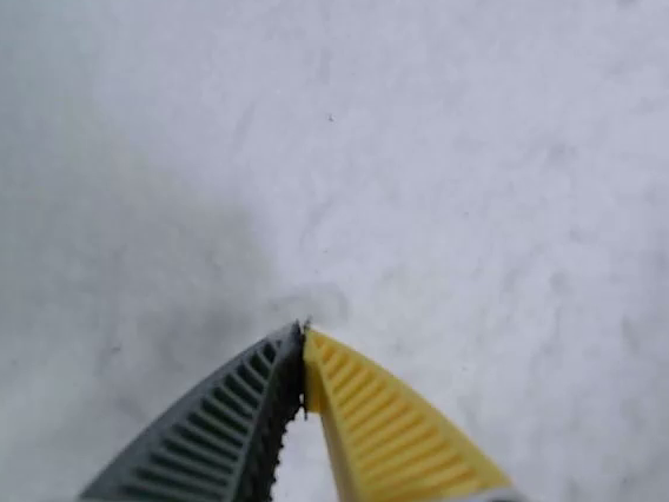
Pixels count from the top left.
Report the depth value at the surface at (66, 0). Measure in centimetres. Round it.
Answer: Roughly 14 cm
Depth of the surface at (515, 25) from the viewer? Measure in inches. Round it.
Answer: Roughly 6 in
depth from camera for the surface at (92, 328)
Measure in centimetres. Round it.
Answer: Roughly 14 cm
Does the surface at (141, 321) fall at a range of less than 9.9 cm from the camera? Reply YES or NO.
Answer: NO
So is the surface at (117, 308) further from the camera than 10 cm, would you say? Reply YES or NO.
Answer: YES
